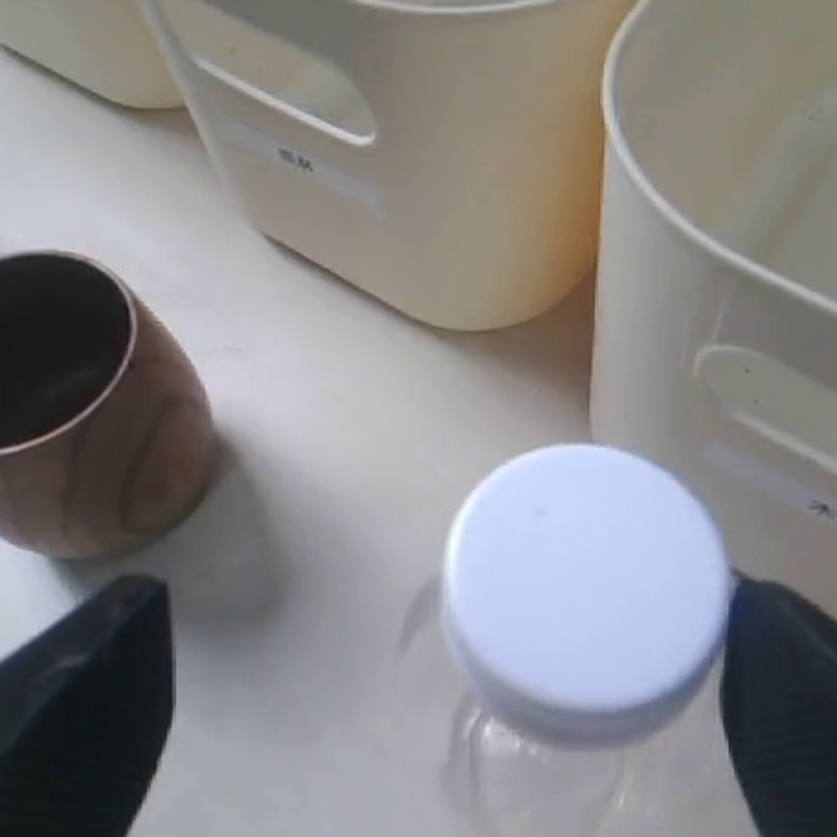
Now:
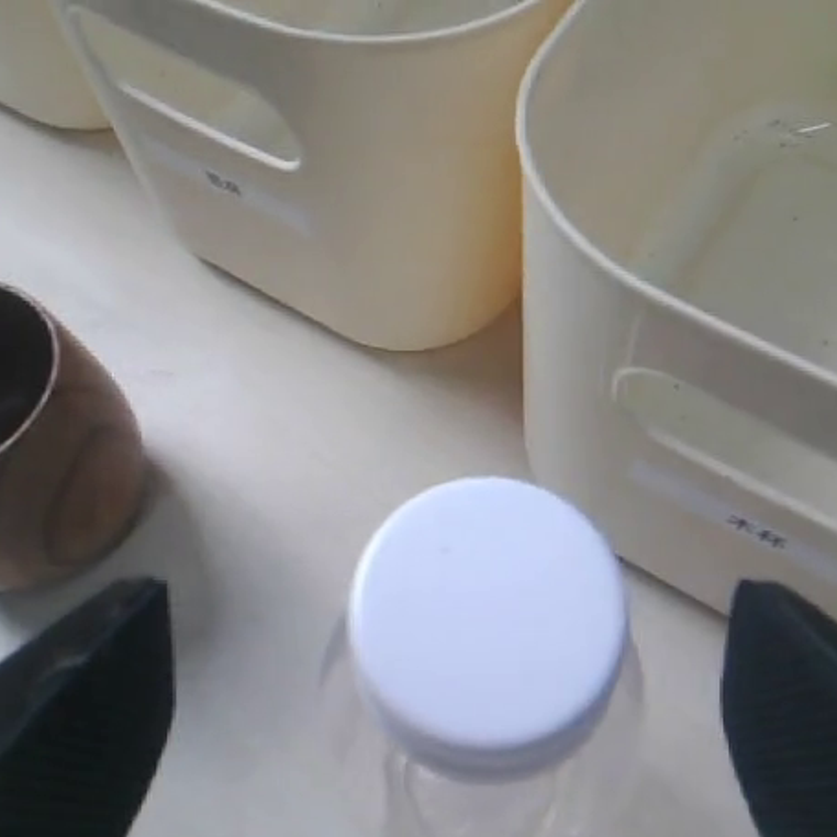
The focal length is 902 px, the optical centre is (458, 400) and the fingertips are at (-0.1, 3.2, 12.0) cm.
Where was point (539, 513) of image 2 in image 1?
[632, 484]
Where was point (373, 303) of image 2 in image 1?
[440, 282]
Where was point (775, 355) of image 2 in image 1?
out of view
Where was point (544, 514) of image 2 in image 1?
[637, 486]
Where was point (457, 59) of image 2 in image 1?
[540, 29]
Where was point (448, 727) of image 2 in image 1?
[545, 689]
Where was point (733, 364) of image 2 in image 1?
[828, 340]
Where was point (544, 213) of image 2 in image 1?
[629, 184]
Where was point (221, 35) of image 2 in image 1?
[298, 7]
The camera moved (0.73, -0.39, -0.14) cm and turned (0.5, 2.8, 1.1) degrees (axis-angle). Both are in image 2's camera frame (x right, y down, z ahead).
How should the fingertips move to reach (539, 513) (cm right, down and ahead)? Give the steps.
Same point in image 1: (632, 484)
Lens distortion: small
Without the rotation = (632, 484) rotated by (-0.5, -2.8, -1.1) degrees = (588, 488)
Disparity in x = 588 − 539 = 49 px
Pixels from centre = 588 − 458 = 130 px
Depth = (focal length × move right − pixels from centre × move ahead) ÷ disparity = (902 × 0.73 − 130 × (-0.14)) ÷ 49 = (658.46 − (-18.2)) ÷ 49 = 676.66 ÷ 49 = 13.8 cm
Right of the camera = (x − centre x) × depth ÷ focal length = (539 − 458) × 13.8 ÷ 902 = 1.2 cm
Down from the camera = (y − centre y) × depth ÷ focal length = (513 − 400) × 13.8 ÷ 902 = 1.7 cm
Offset = (right, down, depth) − fingertips = (1.2, 1.7, 13.8) − (-0.1, 3.2, 12.0) = (1.3, -1.5, 1.8) cm
Is that point where the fingertips would close? no
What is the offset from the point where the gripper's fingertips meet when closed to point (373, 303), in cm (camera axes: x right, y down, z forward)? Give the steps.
Same point in image 1: (440, 282)
Lens distortion: small
Without the rotation = (440, 282) rotated by (-0.5, -2.8, -1.1) degrees = (394, 291)
Disparity in x = 394 − 373 = 21 px
Pixels from centre = 394 − 458 = -64 px
Depth = (focal length × move right − pixels from centre × move ahead) ÷ disparity = (902 × 0.73 − (-64) × (-0.14)) ÷ 21 = (658.46 − 8.96) ÷ 21 = 649.5 ÷ 21 = 30.9 cm
Right of the camera = (x − centre x) × depth ÷ focal length = (373 − 458) × 30.9 ÷ 902 = -2.9 cm
Down from the camera = (y − centre y) × depth ÷ focal length = (303 − 400) × 30.9 ÷ 902 = -3.3 cm
Offset = (right, down, depth) − fingertips = (-2.9, -3.3, 30.9) − (-0.1, 3.2, 12.0) = (-2.8, -6.5, 18.9) cm
Is that point where the fingertips would close? no
